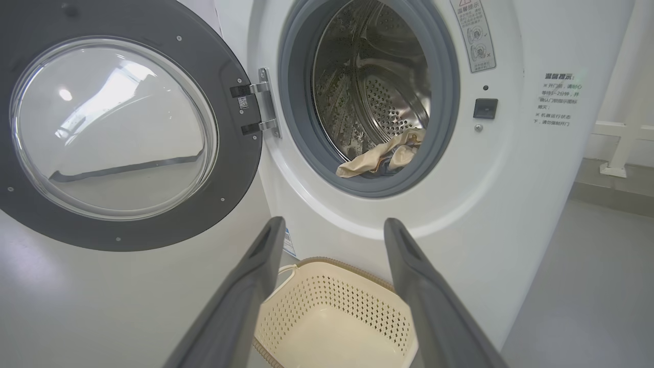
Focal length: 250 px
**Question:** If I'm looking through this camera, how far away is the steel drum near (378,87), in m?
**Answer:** 0.738 metres, roughly.

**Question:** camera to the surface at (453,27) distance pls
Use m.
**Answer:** I'd say 0.264 metres.

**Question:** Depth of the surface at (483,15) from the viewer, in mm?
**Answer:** 242 millimetres from the camera.

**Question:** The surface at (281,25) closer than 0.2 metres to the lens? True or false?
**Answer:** false

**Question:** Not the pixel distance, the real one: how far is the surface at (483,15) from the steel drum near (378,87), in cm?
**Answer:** Around 51.9 centimetres.

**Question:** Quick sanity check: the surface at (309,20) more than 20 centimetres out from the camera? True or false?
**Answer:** true

